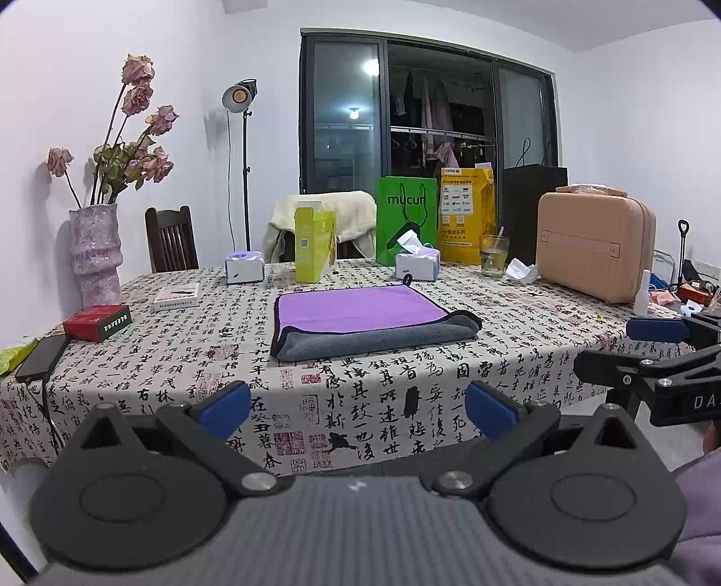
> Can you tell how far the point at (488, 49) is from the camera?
2.13 metres
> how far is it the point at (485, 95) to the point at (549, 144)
1.25 metres
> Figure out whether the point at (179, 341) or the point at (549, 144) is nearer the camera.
the point at (179, 341)
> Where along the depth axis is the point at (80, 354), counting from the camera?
0.39 metres
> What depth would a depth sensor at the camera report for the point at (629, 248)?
0.52 metres
